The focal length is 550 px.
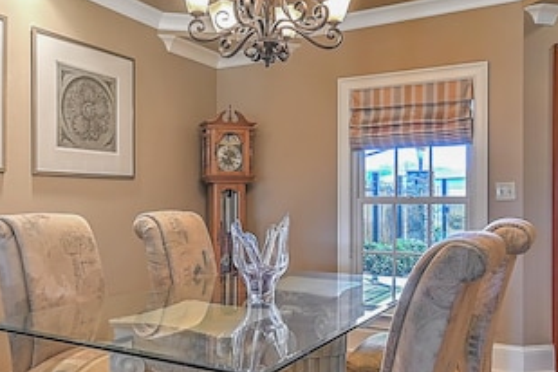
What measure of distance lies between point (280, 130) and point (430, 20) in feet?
4.35

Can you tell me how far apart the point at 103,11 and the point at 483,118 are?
8.33ft

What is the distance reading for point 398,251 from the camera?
399 cm

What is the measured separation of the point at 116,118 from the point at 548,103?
2822mm

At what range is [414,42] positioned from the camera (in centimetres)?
393

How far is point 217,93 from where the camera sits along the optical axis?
4621mm

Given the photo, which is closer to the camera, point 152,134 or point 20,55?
point 20,55

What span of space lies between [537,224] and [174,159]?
2.55 metres

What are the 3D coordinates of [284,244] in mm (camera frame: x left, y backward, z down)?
(-19, -2238, 240)

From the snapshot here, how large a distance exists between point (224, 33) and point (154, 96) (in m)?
1.63

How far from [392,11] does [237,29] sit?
75.2 inches

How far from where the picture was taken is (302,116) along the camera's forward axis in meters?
4.28

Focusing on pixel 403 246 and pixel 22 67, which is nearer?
pixel 22 67

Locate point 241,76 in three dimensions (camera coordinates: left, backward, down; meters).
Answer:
(0.31, -4.53, -0.88)

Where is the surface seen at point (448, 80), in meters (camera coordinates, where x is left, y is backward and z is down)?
(-1.13, -3.78, -0.70)

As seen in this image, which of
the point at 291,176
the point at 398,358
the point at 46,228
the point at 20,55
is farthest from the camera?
the point at 291,176

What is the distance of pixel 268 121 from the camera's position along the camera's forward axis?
4409mm

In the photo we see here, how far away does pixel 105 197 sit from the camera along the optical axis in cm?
354

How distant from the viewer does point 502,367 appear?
141 inches

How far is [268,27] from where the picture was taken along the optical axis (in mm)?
2340

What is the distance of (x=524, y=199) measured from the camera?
362cm

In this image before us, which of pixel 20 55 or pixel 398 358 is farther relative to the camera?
pixel 20 55

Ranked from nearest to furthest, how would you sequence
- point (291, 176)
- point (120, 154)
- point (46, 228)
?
point (46, 228)
point (120, 154)
point (291, 176)
